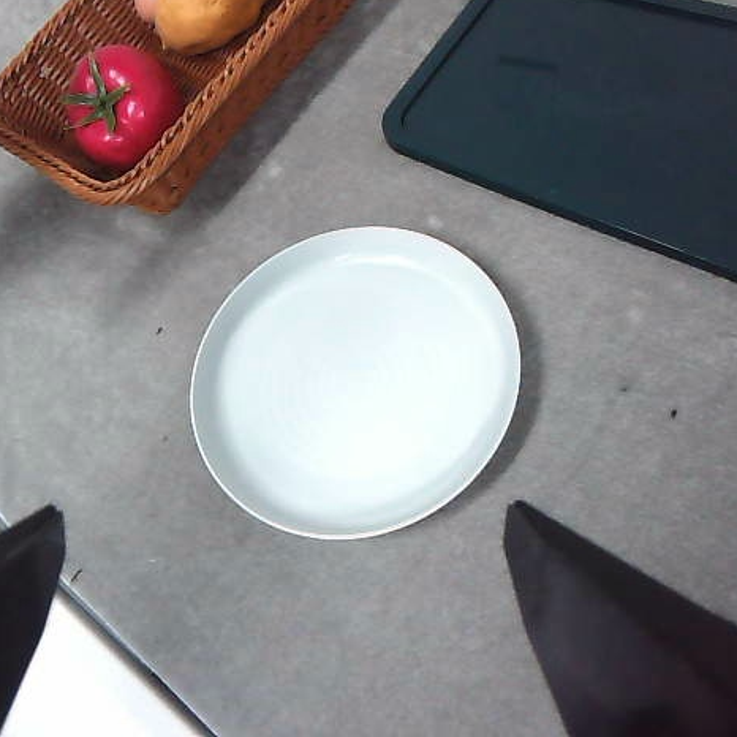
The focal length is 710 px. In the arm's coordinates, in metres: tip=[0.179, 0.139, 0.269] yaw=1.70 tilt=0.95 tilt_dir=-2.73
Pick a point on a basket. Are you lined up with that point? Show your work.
Basket: pixel (185, 127)
Going straight down, the gripper lands at: (481, 678)
Error right in the image ~ -0.130 m
Error up in the image ~ 0.313 m
Image right, in the arm's axes = (cos(yaw), sin(yaw)) = (cos(1.70), sin(1.70)) = (-0.129, 0.992)
Image up, in the arm's axes = (-sin(yaw), cos(yaw)) = (-0.992, -0.129)
Move = error right * image right + error up * image up = -0.130 * (-0.129, 0.992) + 0.313 * (-0.992, -0.129) = (-0.294, -0.169) m
Goal = tip + move = (0.179, 0.139) + (-0.294, -0.169) = (-0.115, -0.030) m
Length of the move = sqrt((-0.294)**2 + (-0.169)**2) = 0.339 m
Lined up (within 0.02 m)? 0.339 >= 0.02, so no
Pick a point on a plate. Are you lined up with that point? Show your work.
Plate: pixel (355, 381)
Going straight down, the gripper lands at: (481, 678)
Error right in the image ~ -0.048 m
Error up in the image ~ 0.152 m
Image right, in the arm's axes = (cos(yaw), sin(yaw)) = (cos(1.70), sin(1.70)) = (-0.129, 0.992)
Image up, in the arm's axes = (-sin(yaw), cos(yaw)) = (-0.992, -0.129)
Move = error right * image right + error up * image up = -0.048 * (-0.129, 0.992) + 0.152 * (-0.992, -0.129) = (-0.145, -0.067) m
Goal = tip + move = (0.179, 0.139) + (-0.145, -0.067) = (0.034, 0.072) m
Length of the move = sqrt((-0.145)**2 + (-0.067)**2) = 0.160 m
Lined up (within 0.02 m)? 0.160 >= 0.02, so no
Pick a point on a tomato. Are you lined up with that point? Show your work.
Tomato: pixel (120, 105)
Going straight down, the gripper lands at: (481, 678)
Error right in the image ~ -0.183 m
Error up in the image ~ 0.356 m
Image right, in the arm's axes = (cos(yaw), sin(yaw)) = (cos(1.70), sin(1.70)) = (-0.129, 0.992)
Image up, in the arm's axes = (-sin(yaw), cos(yaw)) = (-0.992, -0.129)
Move = error right * image right + error up * image up = -0.183 * (-0.129, 0.992) + 0.356 * (-0.992, -0.129) = (-0.330, -0.227) m
Goal = tip + move = (0.179, 0.139) + (-0.330, -0.227) = (-0.151, -0.088) m
Length of the move = sqrt((-0.330)**2 + (-0.227)**2) = 0.401 m
Lined up (within 0.02 m)? 0.401 >= 0.02, so no
